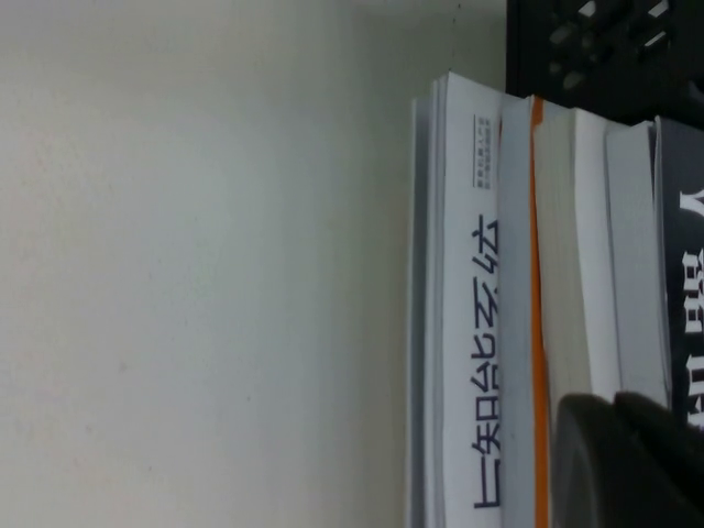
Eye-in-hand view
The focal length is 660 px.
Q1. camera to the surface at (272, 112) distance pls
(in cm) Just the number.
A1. 29.1

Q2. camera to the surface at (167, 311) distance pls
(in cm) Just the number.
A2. 25.1

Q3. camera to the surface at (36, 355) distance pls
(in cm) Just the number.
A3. 22.3

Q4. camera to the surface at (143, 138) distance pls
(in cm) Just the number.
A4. 25.4

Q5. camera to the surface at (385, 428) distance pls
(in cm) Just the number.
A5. 30.2

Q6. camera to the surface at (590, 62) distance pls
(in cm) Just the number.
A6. 30.9

